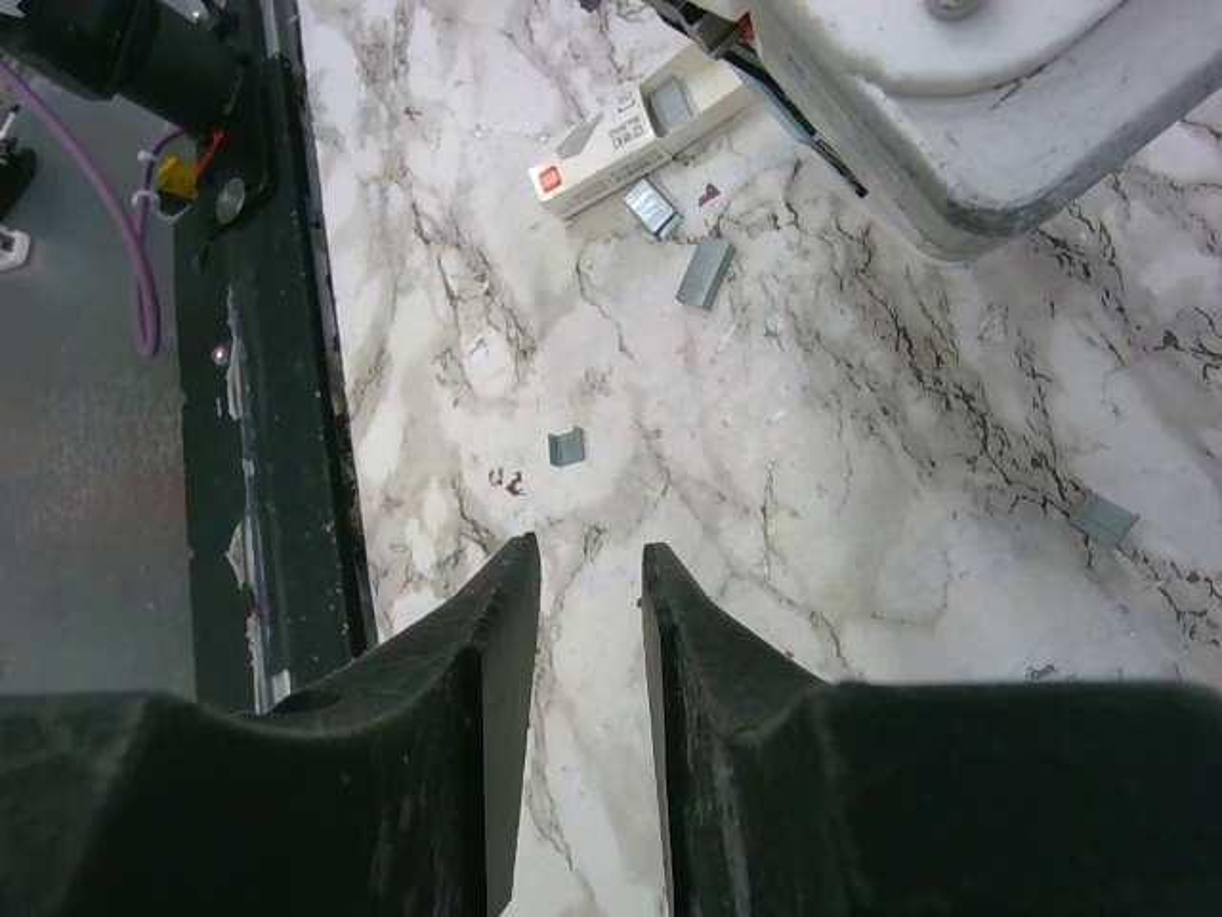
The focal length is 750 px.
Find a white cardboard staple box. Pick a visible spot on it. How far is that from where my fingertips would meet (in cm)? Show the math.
Where the fingertips would meet: at (587, 562), depth: about 14.9 cm
White cardboard staple box: at (659, 115), depth: about 28.9 cm
Forward = object depth - fingertip depth = 28.9 - 14.9 = 14.0 cm
Right of the fingertips: about 2.2 cm
Down from the fingertips: about -15.5 cm
Distance = sqrt(forward^2 + right^2 + down^2) = sqrt(14.0^2 + 2.2^2 + (-15.5)^2) = 21.0 cm
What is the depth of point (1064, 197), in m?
0.068
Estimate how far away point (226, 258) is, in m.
0.464
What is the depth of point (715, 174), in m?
0.282
